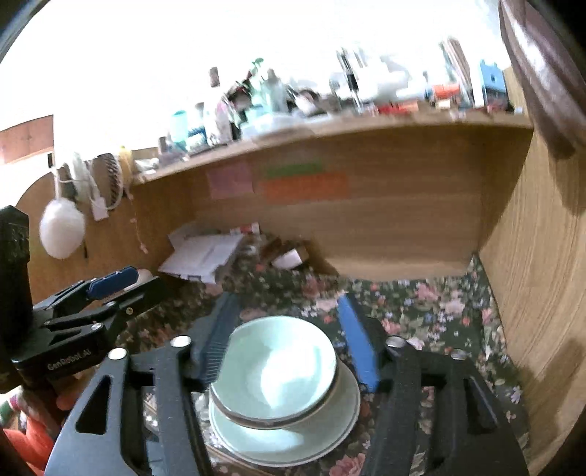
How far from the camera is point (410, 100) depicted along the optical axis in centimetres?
22.3

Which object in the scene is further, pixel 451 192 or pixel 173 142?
pixel 173 142

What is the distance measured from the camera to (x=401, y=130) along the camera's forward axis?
376 mm

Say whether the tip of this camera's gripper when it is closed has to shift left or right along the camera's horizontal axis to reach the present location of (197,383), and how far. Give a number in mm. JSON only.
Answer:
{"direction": "left", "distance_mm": 30}

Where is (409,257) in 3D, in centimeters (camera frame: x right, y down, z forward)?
(28.8, 3.5, 47.1)

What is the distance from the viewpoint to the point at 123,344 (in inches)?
13.64

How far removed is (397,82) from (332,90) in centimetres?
12.7

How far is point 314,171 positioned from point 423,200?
251mm

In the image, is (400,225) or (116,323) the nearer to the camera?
(116,323)

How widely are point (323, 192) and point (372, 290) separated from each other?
0.253 meters

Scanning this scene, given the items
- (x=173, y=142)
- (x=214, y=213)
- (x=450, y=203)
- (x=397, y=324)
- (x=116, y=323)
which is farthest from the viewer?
(x=214, y=213)

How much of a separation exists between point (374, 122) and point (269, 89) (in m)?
0.236

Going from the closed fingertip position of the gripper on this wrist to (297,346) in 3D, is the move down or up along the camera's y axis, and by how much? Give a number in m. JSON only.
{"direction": "down", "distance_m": 0.098}

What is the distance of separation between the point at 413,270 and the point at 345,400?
36.7 centimetres

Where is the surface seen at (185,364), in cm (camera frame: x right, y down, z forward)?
(-3.6, 4.3, 6.6)

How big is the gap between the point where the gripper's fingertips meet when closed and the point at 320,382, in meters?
0.151

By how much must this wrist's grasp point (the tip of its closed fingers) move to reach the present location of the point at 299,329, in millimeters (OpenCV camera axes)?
(16, 74, 144)

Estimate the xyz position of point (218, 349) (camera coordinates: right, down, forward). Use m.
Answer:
(-0.027, 0.043, 0.081)

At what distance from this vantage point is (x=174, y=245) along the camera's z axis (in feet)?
1.899

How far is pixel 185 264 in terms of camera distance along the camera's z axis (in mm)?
486

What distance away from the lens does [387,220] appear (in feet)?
1.522

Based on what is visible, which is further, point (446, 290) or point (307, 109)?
point (446, 290)

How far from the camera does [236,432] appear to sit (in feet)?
0.637

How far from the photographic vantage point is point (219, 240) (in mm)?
532

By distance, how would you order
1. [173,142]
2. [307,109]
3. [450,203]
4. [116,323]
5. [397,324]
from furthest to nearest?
[173,142] → [450,203] → [397,324] → [307,109] → [116,323]

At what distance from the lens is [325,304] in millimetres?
461

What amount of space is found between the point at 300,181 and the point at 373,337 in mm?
468
